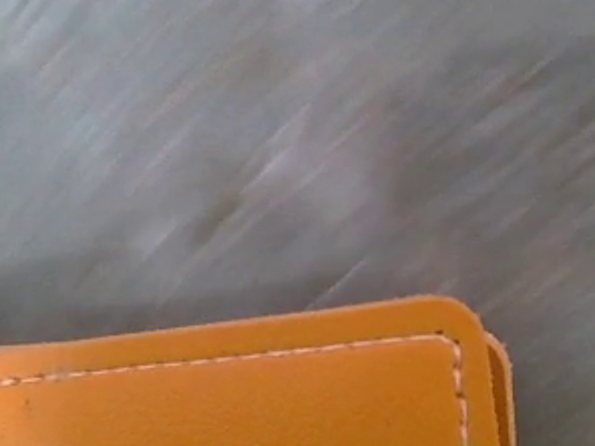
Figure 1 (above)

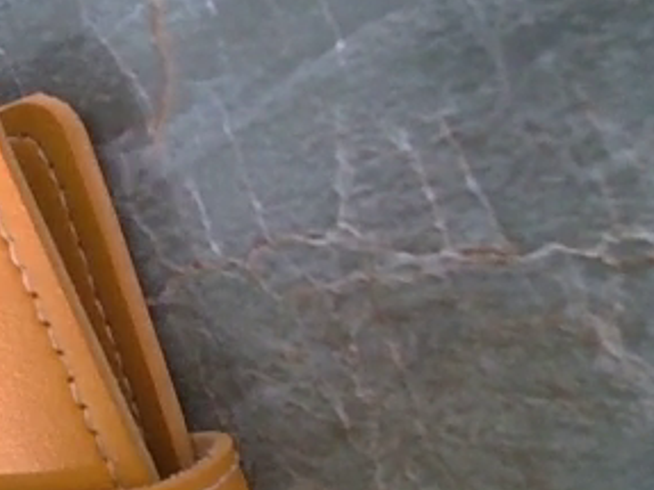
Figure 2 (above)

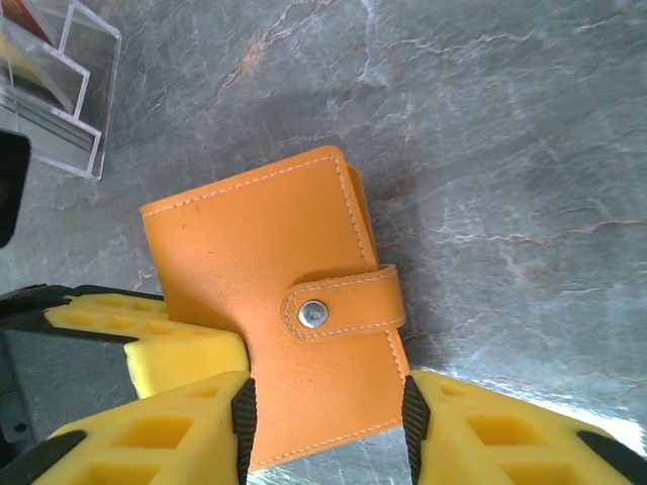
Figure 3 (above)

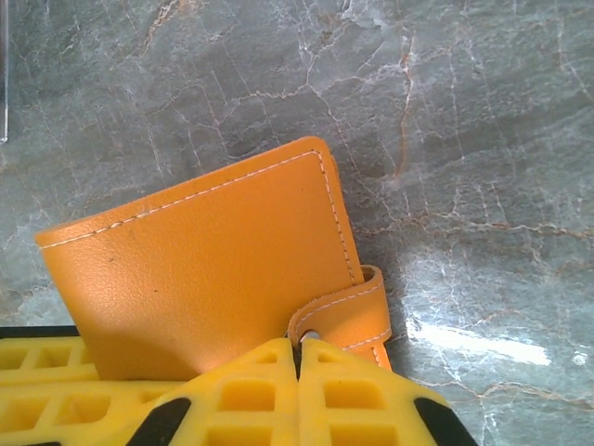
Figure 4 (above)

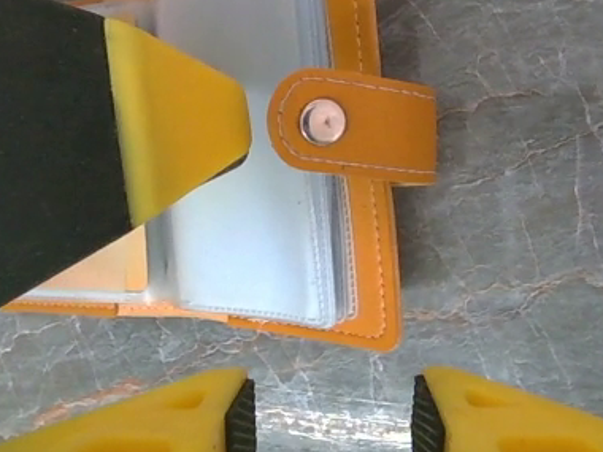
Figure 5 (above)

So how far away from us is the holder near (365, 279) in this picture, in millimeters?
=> About 158 millimeters.
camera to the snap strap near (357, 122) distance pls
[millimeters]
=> About 134 millimeters.
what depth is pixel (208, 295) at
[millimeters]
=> About 173 millimeters.
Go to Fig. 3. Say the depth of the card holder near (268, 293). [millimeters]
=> About 135 millimeters.
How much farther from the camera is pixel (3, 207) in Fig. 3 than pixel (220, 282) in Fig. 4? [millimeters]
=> 49 millimeters.
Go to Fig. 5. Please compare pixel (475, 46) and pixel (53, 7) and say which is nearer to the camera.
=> Pixel (53, 7).
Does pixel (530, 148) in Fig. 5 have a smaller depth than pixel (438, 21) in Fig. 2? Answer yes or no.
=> No.
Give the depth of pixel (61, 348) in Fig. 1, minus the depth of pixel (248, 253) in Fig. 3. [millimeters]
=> -46 millimeters.
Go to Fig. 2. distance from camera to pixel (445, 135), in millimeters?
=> About 83 millimeters.
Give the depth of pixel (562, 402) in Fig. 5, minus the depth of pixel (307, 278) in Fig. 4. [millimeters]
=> 72 millimeters.
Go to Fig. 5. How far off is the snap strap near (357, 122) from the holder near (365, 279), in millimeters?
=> About 43 millimeters.
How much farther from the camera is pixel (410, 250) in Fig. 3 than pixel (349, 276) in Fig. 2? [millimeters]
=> 72 millimeters.
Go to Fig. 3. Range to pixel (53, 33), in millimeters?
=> About 211 millimeters.
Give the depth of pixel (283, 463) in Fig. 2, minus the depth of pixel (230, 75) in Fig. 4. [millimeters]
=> -37 millimeters.
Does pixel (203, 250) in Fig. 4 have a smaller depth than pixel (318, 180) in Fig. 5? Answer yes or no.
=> Yes.
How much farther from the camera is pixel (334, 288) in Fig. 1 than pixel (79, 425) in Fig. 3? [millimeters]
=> 29 millimeters.
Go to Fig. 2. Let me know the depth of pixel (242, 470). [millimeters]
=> About 98 millimeters.
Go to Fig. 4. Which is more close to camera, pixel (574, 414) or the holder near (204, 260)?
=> The holder near (204, 260).
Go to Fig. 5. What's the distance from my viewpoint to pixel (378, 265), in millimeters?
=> About 155 millimeters.
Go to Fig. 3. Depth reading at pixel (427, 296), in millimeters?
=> About 160 millimeters.
